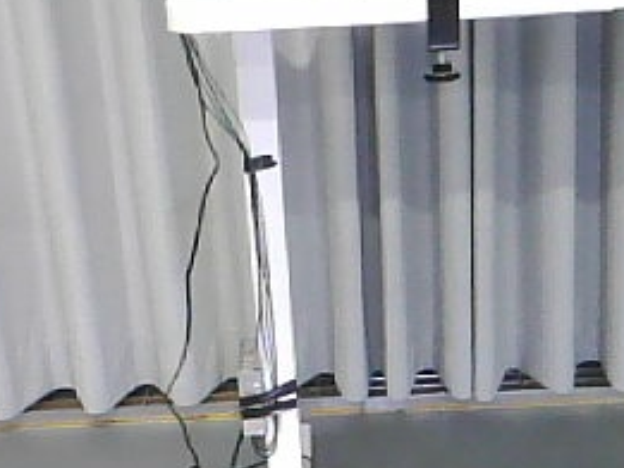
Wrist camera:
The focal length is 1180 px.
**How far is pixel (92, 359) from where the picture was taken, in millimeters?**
About 1997 mm.

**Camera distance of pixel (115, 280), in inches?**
Estimated at 78.8 in.

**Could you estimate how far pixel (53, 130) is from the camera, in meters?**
Maybe 1.853 m.

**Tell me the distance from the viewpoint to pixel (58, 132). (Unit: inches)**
73.2 in or so.

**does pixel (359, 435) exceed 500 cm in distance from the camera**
nope

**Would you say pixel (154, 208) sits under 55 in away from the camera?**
nope

